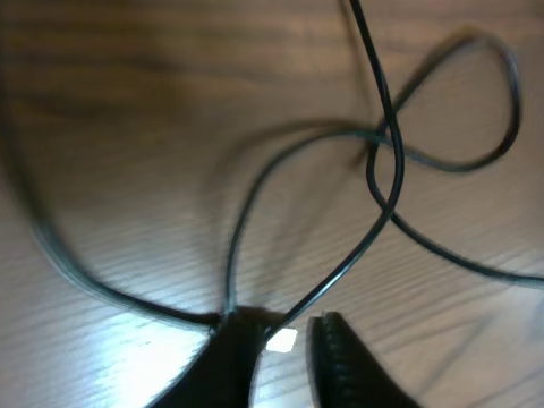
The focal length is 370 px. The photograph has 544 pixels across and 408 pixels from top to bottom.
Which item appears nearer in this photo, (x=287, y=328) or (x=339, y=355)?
(x=339, y=355)

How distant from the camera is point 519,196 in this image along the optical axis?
0.838 feet

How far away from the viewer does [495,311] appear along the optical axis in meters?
0.26

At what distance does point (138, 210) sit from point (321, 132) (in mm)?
100

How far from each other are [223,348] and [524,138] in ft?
0.89

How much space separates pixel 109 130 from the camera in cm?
16.2

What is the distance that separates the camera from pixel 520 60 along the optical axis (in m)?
0.25

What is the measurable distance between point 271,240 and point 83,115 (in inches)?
4.07

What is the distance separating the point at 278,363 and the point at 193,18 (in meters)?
0.18

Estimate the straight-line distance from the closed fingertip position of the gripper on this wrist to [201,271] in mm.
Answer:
93

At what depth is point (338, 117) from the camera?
0.20 metres

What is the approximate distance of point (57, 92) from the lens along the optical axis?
15.4 centimetres

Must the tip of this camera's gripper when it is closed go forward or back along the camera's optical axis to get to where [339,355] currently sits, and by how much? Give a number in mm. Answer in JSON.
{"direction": "back", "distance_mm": 24}

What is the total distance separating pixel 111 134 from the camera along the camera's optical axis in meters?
0.16

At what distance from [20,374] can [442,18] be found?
11.31 inches

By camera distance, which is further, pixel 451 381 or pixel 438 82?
pixel 451 381

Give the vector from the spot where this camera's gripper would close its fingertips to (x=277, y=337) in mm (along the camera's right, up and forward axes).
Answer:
(0, -37, 101)

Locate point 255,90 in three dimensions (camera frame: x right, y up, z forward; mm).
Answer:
(-8, 56, 183)

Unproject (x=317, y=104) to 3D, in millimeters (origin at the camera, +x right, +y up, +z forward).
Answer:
(25, 53, 195)

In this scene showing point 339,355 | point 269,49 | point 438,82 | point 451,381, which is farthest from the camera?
point 451,381

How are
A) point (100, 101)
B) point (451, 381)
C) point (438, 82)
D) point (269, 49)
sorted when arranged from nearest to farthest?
1. point (100, 101)
2. point (269, 49)
3. point (438, 82)
4. point (451, 381)

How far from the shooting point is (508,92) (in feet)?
0.80

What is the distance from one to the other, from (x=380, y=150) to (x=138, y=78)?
0.435 feet

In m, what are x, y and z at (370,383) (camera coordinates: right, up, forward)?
(0.016, -0.030, 0.060)

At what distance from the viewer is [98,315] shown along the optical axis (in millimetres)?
165

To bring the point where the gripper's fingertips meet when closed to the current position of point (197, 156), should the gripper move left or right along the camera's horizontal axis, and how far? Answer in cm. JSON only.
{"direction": "left", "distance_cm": 3.7}

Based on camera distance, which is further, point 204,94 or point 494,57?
point 494,57
